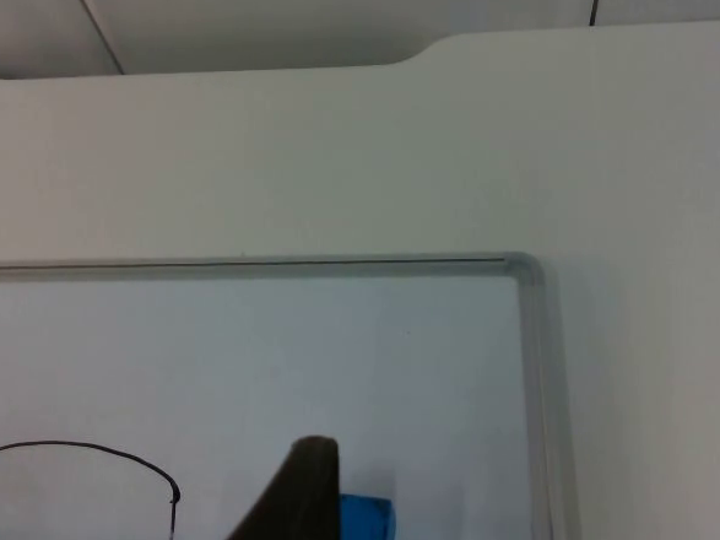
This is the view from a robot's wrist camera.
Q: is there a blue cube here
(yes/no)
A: Yes
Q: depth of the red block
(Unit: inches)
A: I don't see any red block in this image.
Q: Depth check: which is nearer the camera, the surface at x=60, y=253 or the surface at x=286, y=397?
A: It looks like the surface at x=286, y=397 is nearer.
